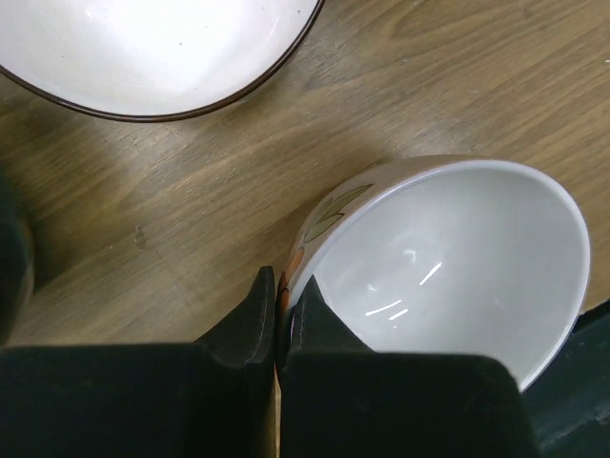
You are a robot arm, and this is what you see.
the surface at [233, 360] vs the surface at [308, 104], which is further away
surface at [308, 104]
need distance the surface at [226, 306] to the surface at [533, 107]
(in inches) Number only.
7.1
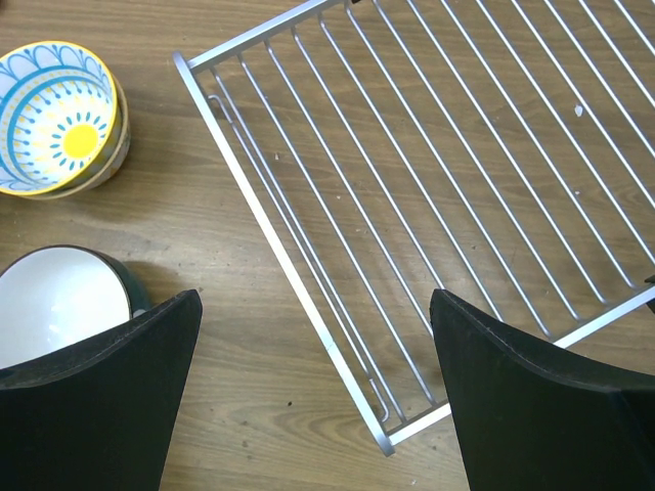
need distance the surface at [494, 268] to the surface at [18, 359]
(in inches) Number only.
14.7
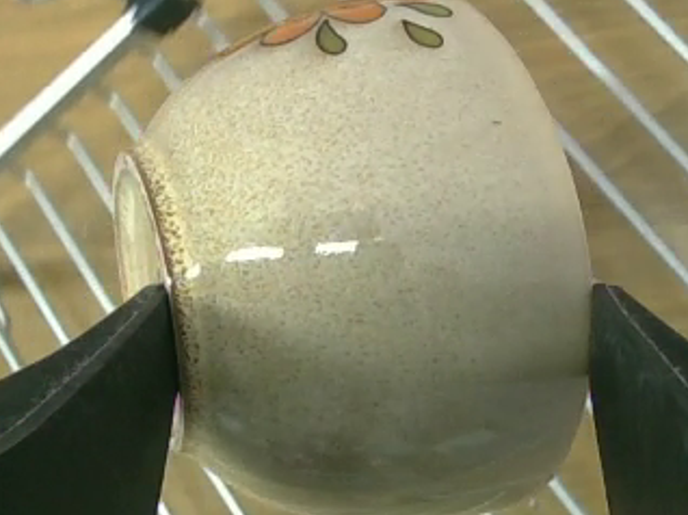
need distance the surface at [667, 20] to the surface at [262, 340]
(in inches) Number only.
9.3
